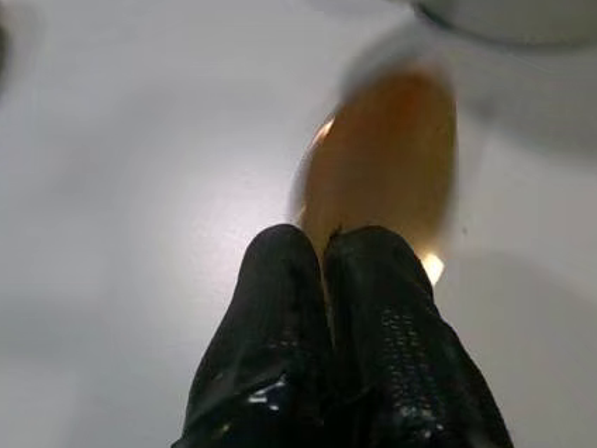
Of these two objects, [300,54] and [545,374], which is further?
[300,54]

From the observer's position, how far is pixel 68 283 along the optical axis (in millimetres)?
141

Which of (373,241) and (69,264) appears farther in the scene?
(69,264)

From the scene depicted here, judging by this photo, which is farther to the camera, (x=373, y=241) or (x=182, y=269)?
(x=182, y=269)

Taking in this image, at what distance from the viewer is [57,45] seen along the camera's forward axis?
0.592ft

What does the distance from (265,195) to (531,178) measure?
7.0cm

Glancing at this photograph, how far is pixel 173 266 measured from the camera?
0.466 ft

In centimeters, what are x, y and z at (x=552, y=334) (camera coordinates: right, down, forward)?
(5.8, 2.5, 13.2)

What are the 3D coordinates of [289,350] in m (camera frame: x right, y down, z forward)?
(-0.001, 0.014, 0.065)

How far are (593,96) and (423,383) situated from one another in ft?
0.448

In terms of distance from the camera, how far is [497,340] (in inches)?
5.18

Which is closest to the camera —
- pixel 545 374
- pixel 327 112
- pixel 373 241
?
pixel 373 241

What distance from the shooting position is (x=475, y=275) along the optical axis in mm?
138

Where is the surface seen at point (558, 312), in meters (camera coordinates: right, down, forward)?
(0.060, 0.020, 0.135)

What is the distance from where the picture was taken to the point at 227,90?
6.68 inches

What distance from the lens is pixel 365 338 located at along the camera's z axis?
0.231 feet

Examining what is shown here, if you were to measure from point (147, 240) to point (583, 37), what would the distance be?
0.133 m

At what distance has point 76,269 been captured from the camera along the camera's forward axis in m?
0.143

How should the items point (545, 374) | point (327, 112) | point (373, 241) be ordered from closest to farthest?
point (373, 241), point (545, 374), point (327, 112)

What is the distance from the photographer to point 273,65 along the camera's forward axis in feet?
0.569

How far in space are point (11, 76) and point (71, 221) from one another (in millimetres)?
60

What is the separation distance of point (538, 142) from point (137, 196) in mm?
110

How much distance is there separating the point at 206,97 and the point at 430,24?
2.87 inches
